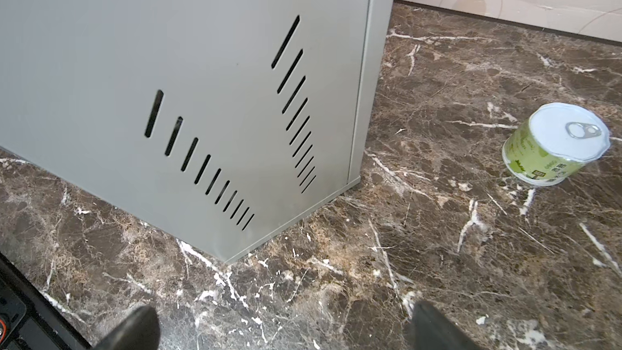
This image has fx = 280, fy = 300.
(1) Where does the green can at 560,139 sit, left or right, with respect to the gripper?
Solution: right
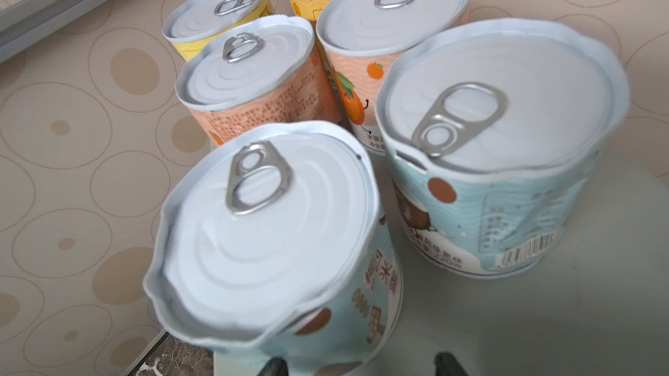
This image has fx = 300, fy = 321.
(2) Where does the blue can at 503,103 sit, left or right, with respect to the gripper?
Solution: right
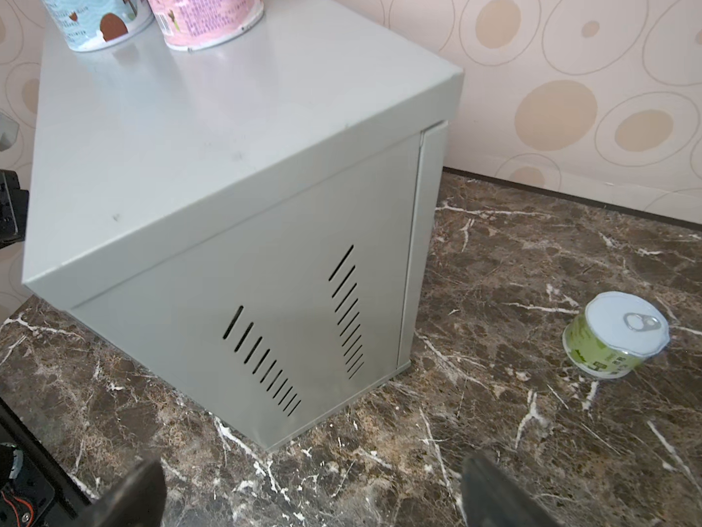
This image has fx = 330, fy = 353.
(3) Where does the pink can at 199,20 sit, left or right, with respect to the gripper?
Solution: left
